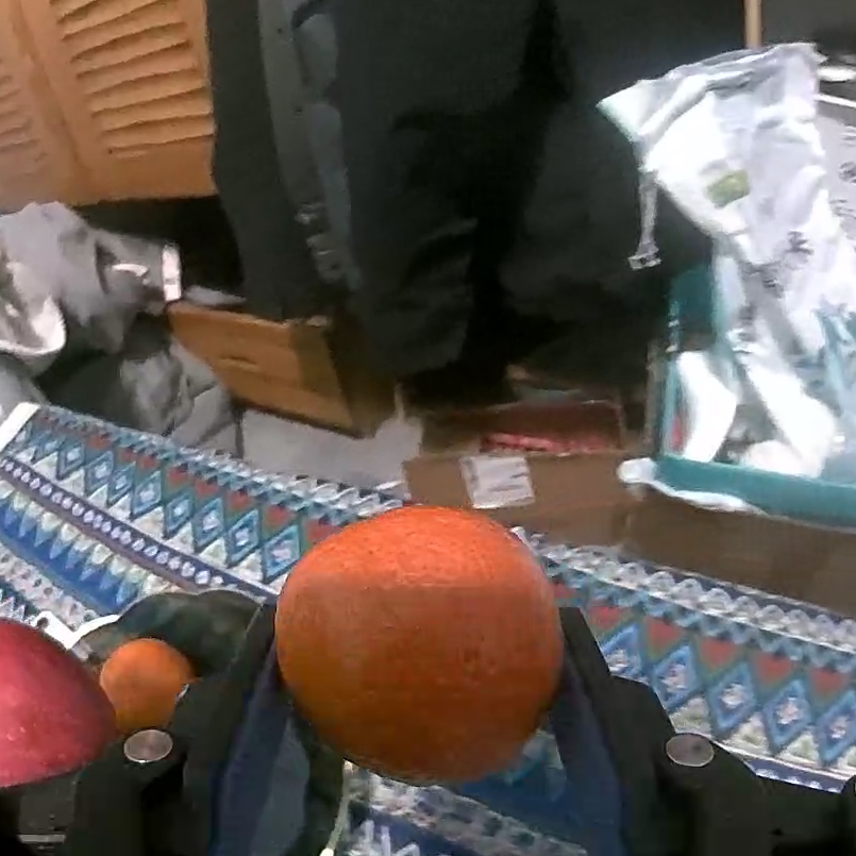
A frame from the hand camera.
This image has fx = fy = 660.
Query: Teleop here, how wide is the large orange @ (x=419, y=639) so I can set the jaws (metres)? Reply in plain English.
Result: To grasp the large orange @ (x=419, y=639), the gripper must open about 0.043 meters.
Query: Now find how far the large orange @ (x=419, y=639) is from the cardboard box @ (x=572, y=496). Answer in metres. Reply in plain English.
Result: The large orange @ (x=419, y=639) lies at a distance from the cardboard box @ (x=572, y=496) of about 0.686 meters.
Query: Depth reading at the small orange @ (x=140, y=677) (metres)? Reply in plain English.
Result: Along the camera's viewing axis, the small orange @ (x=140, y=677) is 0.363 meters out.
